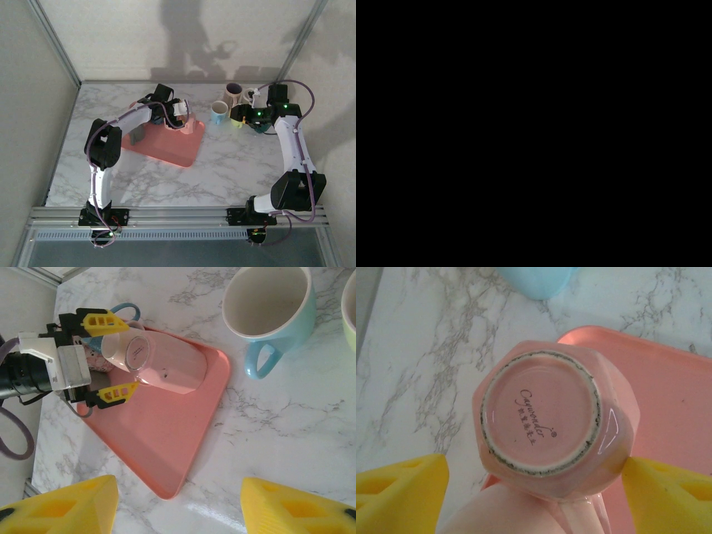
Looking down the gripper's axis, the fingertips are behind the mug at pixel (167, 364) by 22cm.
